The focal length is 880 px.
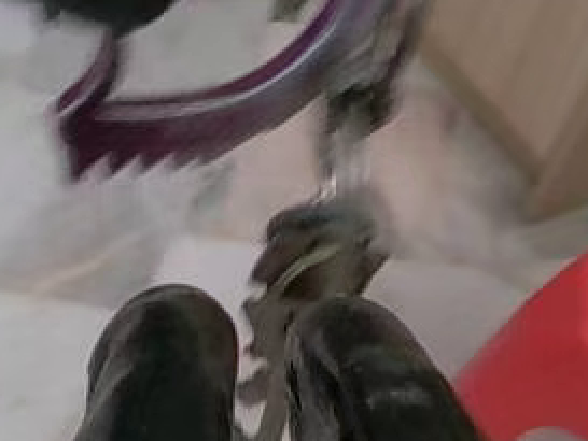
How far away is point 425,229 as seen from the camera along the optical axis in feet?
3.575

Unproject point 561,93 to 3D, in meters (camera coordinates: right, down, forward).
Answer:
(0.296, -0.141, 1.003)

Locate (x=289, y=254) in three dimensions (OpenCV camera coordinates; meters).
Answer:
(-0.001, 0.005, 0.127)

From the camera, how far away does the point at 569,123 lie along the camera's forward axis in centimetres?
100.2

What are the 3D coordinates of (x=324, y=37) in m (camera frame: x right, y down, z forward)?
(0.004, -0.025, 0.123)

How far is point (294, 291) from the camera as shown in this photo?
125 millimetres

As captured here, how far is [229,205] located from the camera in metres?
1.065

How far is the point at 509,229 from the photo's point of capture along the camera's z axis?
1.112 metres

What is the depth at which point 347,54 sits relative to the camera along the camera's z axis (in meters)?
0.124

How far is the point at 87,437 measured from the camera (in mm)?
68

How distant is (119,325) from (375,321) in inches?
1.07

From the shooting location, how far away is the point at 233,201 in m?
1.069

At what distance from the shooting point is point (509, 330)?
549 millimetres
